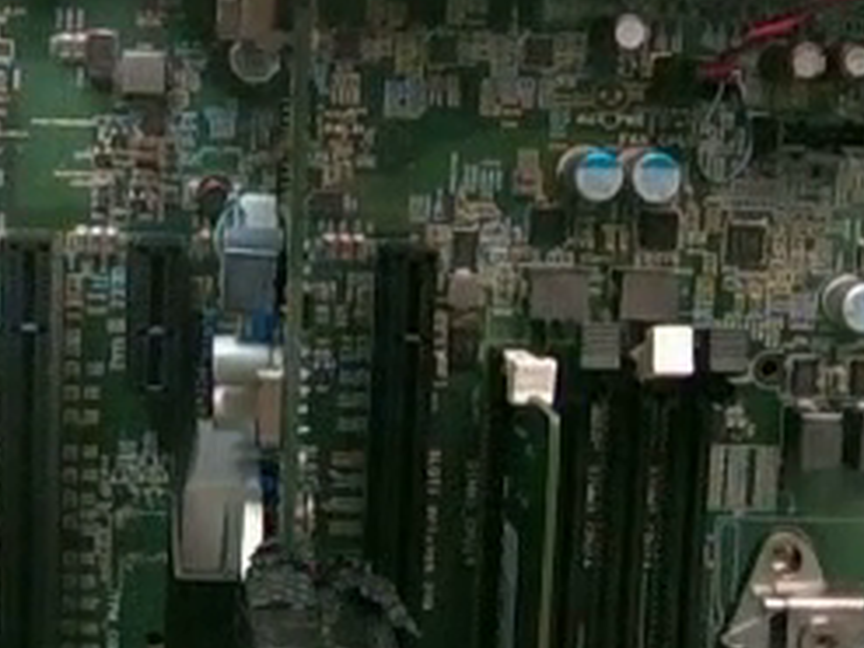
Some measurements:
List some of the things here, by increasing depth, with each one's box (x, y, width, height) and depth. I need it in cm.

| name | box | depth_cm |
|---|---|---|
| black memory slot | [126, 235, 77, 231] | 22.5 |
| black memory slot | [364, 242, 73, 360] | 22.6 |

